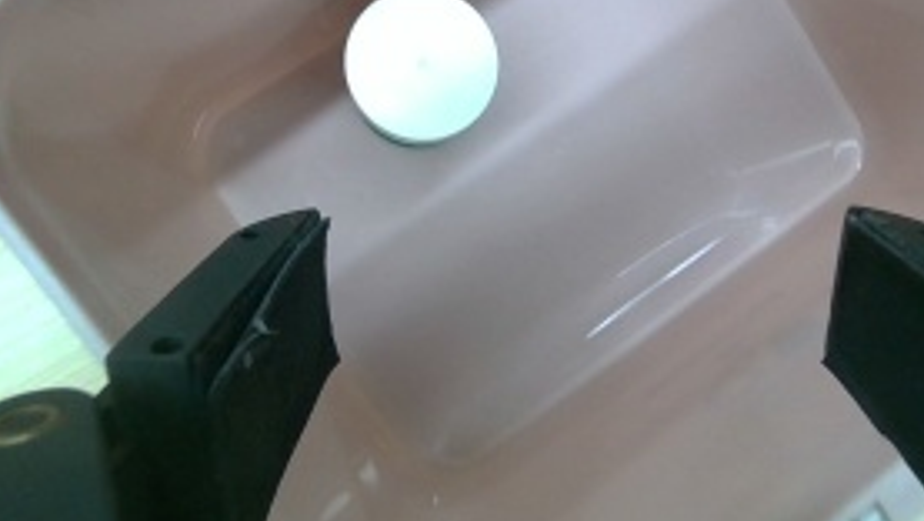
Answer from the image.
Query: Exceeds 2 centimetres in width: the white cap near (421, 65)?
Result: yes
